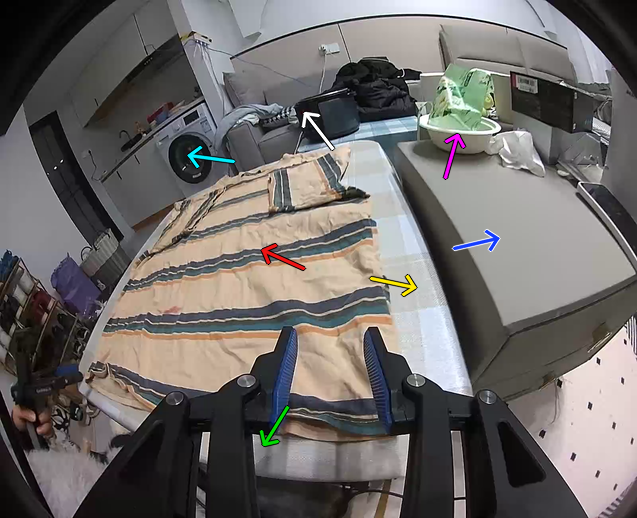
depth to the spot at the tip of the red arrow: 34.4 centimeters
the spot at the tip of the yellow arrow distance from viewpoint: 23.0 centimeters
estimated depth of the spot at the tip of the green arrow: 16.2 centimeters
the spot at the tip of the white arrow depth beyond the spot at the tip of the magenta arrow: 67.8 centimeters
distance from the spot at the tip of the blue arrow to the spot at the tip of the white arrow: 107.3 centimeters
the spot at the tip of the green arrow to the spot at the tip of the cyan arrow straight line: 251.6 centimeters
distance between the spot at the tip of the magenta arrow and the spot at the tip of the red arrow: 33.3 centimeters
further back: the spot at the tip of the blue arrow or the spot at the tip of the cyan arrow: the spot at the tip of the cyan arrow
